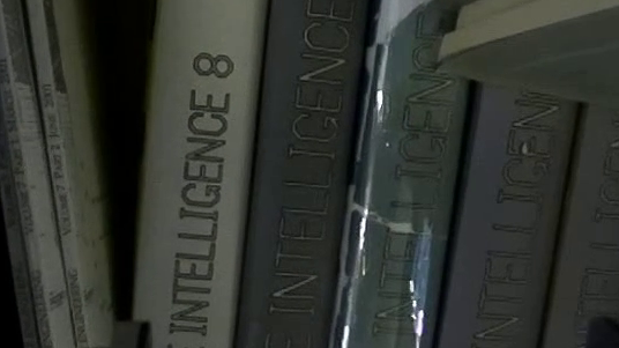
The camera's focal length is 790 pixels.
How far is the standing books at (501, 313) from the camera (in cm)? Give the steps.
True size ≈ 4.1 cm
Edge pixels: (446, 305), (542, 319)
Size in the image = √((542 − 446)² + (319 − 305)²) = 97 px
Distance from the camera = focal length × true size / size in the image = 790 × 4.1 / 97 = 33.4 cm
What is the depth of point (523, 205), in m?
0.311
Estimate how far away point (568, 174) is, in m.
0.316
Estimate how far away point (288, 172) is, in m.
0.310
